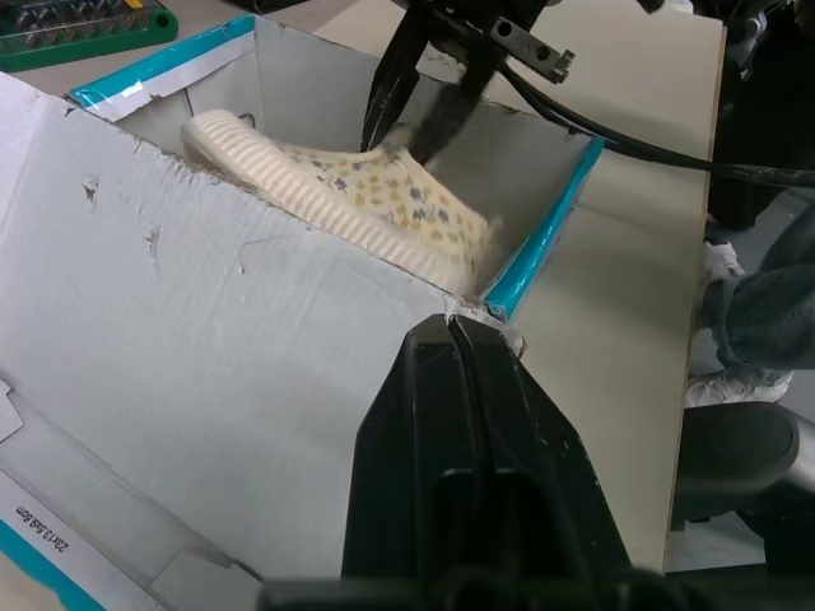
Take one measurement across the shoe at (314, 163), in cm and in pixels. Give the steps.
Actual size: about 13.7 cm
Endpoints: (210, 112), (486, 247)
Apparent size = sqrt((486 - 210)^2 + (247 - 112)^2) = 307 px
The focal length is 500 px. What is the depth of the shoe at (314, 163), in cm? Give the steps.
Depth = focal length * actual size / apparent size = 500 * 13.7 / 307 = 22.3 cm
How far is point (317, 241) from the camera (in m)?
0.144
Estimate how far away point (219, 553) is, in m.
0.173
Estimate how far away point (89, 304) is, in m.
0.181
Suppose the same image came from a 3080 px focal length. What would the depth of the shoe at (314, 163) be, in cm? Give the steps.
Depth = focal length * actual size / apparent size = 3080 * 13.7 / 307 = 137.4 cm
